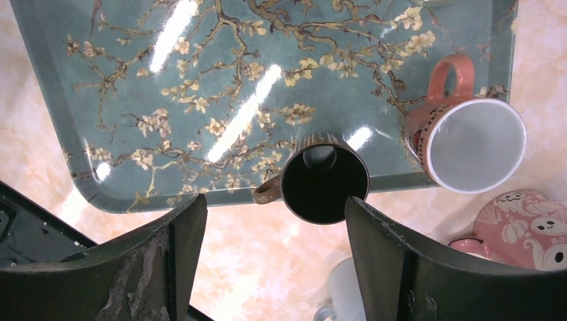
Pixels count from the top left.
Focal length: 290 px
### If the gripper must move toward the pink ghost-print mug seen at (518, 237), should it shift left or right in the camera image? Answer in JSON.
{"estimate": "right"}

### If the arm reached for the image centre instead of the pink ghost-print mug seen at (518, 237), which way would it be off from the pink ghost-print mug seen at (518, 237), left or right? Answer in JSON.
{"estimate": "left"}

